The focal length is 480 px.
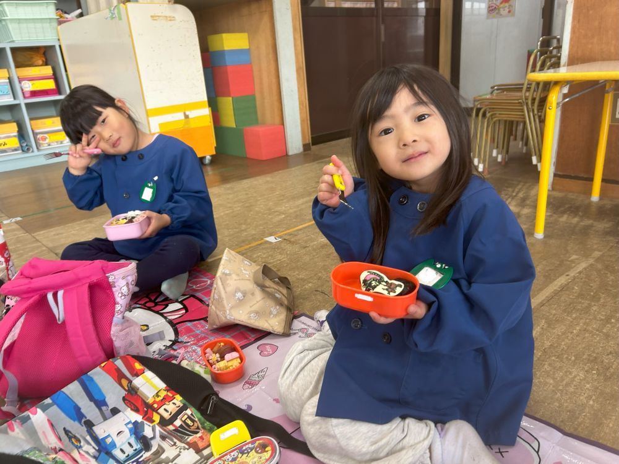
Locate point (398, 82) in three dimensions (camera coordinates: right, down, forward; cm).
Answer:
(16, -27, 88)

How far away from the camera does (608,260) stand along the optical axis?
1.69 meters

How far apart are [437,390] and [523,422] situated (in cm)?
25

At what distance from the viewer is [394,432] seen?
895 mm

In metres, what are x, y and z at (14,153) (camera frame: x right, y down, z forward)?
(-2.61, -0.69, 4.26)

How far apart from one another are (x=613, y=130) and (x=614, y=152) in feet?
0.35

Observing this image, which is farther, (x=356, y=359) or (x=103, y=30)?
(x=103, y=30)

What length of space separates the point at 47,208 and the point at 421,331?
2.81 metres

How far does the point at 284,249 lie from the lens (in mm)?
2025

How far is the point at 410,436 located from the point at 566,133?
213 centimetres

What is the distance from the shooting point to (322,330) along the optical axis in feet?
4.34

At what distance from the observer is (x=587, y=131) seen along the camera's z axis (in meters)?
2.38

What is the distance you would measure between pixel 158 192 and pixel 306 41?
9.20 ft

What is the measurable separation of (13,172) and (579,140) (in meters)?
4.25

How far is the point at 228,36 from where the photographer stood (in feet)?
12.1

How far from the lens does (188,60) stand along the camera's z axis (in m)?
3.47

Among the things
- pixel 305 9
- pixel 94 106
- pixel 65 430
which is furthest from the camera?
pixel 305 9

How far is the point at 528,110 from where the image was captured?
252cm

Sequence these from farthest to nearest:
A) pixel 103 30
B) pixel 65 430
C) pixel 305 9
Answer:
pixel 305 9 > pixel 103 30 > pixel 65 430

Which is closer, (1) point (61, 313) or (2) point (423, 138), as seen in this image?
(2) point (423, 138)

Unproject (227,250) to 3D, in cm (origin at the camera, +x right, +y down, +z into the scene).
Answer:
(-26, 6, 151)

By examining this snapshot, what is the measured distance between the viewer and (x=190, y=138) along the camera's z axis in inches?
141

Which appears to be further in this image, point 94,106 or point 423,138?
point 94,106
